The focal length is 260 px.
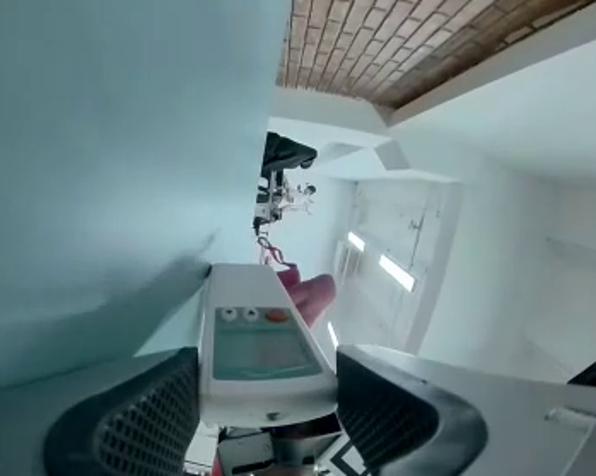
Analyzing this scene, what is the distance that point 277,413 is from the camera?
0.082m

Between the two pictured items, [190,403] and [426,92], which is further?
[426,92]

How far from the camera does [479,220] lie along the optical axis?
1750 mm

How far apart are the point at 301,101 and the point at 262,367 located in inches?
61.37

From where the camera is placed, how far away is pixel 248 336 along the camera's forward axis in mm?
104

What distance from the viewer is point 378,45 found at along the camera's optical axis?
804 millimetres

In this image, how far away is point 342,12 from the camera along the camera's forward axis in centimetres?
64.7

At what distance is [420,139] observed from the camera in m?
1.505

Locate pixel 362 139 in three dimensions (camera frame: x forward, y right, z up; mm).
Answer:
(1618, 434, 645)

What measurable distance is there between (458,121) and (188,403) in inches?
55.77

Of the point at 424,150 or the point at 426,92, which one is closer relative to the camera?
the point at 426,92

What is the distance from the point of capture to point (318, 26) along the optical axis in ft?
2.441

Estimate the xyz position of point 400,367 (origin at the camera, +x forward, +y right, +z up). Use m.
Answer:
(0.074, 0.032, -0.040)

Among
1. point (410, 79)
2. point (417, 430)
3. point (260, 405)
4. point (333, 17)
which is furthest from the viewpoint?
point (410, 79)

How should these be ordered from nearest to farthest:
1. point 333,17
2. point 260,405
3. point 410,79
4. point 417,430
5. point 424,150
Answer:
point 417,430, point 260,405, point 333,17, point 410,79, point 424,150

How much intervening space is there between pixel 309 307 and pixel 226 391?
0.588 feet

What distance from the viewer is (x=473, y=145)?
1405mm

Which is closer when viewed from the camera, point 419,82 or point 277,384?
point 277,384

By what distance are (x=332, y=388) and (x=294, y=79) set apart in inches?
58.04

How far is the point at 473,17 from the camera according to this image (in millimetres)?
520

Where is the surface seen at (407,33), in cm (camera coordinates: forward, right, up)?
(68.9, 38.0, 66.9)
